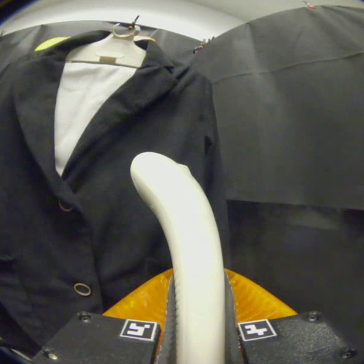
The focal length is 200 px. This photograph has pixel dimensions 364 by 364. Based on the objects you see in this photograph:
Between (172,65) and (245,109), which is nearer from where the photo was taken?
(172,65)

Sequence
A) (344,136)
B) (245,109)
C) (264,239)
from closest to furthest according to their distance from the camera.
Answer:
(344,136)
(264,239)
(245,109)

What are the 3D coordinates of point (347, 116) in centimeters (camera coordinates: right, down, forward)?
(29.0, -14.5, 23.3)

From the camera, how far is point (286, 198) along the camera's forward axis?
1.116ft

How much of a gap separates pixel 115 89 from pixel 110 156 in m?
0.110

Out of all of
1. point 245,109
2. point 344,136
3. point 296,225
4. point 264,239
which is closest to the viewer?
point 344,136

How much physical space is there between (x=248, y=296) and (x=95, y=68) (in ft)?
1.128

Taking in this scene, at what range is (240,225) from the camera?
1.430 feet

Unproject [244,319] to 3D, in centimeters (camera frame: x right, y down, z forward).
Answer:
(2.7, 7.4, 6.6)

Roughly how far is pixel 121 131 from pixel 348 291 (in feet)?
1.669

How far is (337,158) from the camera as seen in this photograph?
0.256m

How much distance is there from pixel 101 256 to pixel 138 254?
0.046m

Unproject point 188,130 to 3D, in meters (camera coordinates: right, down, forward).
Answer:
(0.008, -0.085, 0.273)

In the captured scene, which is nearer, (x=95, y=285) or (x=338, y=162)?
(x=95, y=285)

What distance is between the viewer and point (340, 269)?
241 millimetres

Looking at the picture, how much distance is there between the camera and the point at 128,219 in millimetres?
224

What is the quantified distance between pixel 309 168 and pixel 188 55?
774mm

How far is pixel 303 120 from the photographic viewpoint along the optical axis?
12.35 inches

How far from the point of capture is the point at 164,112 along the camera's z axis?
0.256 metres

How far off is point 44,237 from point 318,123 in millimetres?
475

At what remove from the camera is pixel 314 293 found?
273 millimetres

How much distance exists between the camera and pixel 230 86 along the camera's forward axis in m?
0.491

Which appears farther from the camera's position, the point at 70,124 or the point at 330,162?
the point at 330,162
